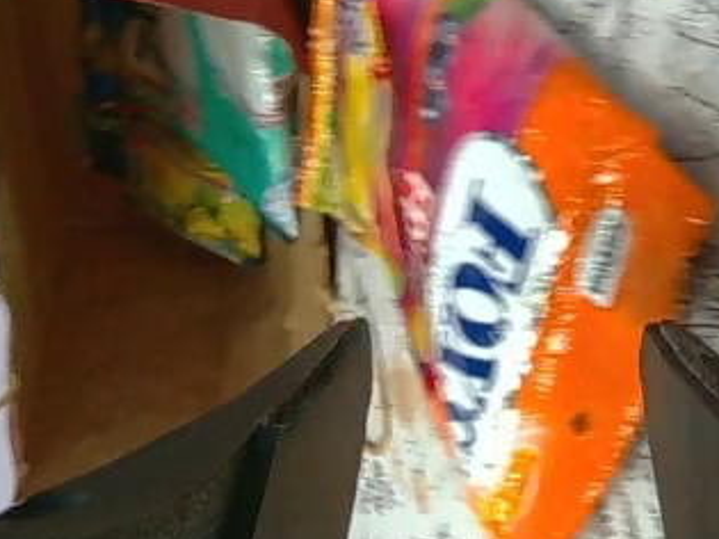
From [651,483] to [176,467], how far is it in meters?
0.124

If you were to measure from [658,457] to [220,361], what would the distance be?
467 mm

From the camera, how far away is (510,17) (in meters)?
0.181

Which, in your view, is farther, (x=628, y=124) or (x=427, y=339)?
(x=427, y=339)

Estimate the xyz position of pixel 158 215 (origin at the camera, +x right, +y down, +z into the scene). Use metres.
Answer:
(-0.129, -0.036, 0.614)

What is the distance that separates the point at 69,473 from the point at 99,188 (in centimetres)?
21.9

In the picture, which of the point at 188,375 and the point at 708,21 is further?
the point at 188,375

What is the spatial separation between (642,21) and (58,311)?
0.506 meters

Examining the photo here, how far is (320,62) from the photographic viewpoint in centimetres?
28.3

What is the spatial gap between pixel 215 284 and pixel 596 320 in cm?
47.0

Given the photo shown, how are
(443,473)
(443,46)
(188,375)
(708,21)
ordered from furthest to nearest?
(188,375) > (443,473) > (443,46) > (708,21)

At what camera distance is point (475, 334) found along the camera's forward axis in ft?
0.665

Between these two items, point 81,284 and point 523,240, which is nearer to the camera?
point 523,240

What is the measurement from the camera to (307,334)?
0.471 metres

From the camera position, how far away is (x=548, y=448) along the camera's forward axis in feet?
0.645

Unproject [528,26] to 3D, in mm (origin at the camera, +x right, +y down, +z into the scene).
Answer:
(34, -50, 178)

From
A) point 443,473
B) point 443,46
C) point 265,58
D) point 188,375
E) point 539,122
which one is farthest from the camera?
point 188,375

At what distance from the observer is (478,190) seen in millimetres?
186

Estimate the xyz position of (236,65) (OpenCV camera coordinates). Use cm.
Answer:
(-5.6, -9.5, 42.7)

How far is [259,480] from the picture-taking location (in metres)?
0.090

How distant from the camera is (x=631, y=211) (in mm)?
155

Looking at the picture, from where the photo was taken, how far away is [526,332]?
0.188 metres

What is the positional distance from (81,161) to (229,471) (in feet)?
1.999
